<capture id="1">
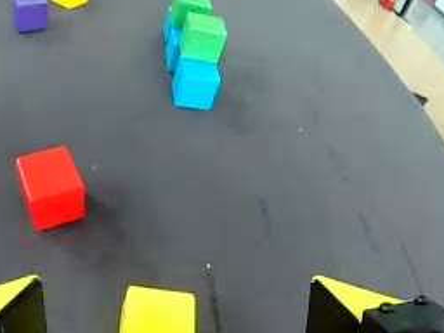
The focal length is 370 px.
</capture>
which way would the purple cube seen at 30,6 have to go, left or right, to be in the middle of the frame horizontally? Right
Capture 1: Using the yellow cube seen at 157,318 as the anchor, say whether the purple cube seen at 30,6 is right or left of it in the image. Left
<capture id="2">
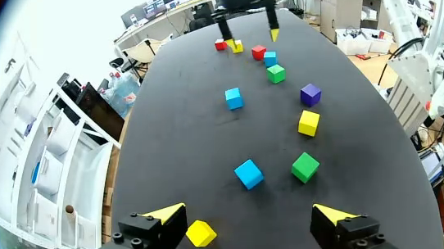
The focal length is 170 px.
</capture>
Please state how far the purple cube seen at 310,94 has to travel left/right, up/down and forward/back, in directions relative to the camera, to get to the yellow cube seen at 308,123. 1.7 cm left / 6.0 cm down / 3.0 cm back
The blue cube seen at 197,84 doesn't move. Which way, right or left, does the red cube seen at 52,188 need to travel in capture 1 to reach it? Right
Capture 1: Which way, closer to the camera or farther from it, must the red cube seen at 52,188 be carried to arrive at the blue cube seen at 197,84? Farther
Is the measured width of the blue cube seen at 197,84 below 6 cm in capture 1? Yes
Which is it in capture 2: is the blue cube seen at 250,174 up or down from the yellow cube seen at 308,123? Down
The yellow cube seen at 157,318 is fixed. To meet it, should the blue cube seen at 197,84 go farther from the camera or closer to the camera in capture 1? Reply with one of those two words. Closer
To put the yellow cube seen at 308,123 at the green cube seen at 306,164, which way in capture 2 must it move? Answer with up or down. Down
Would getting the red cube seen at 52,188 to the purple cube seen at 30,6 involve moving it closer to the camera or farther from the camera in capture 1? Farther
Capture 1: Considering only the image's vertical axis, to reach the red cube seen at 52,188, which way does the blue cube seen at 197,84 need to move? Down
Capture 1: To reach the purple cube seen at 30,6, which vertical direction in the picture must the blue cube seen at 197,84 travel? Up
